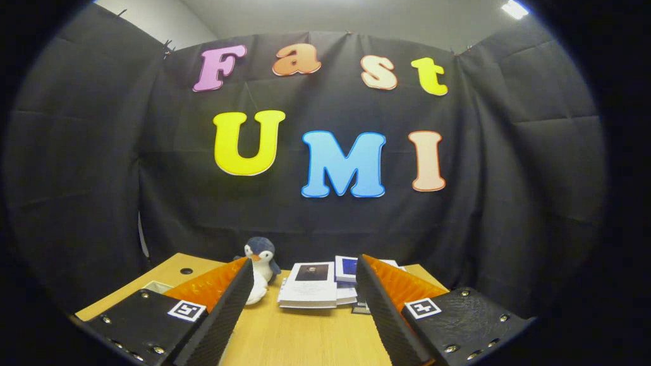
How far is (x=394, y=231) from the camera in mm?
901

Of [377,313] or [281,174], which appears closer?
[377,313]

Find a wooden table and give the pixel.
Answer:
(299,347)

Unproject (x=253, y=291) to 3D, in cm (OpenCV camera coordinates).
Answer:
(-20.5, 37.5, 51.1)

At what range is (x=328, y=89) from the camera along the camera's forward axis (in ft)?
2.855

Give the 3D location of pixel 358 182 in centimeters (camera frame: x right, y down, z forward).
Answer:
(14.4, -0.3, 89.0)

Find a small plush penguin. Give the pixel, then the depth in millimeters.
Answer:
(261,263), 645 millimeters

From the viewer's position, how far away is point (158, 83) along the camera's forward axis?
2.607ft

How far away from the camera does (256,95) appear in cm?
85.9

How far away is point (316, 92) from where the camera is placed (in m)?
0.869

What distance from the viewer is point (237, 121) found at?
0.853m

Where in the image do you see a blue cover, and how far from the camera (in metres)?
(346, 268), 0.629 metres

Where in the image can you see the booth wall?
(85, 165)

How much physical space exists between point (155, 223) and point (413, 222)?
4.330 ft

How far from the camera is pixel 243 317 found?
45.2 cm

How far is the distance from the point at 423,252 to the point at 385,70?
3.460 ft

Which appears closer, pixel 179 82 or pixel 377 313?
pixel 377 313

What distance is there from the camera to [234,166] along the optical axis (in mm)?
865

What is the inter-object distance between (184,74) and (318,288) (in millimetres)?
1342

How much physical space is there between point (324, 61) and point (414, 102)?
498 millimetres

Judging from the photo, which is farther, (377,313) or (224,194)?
(224,194)
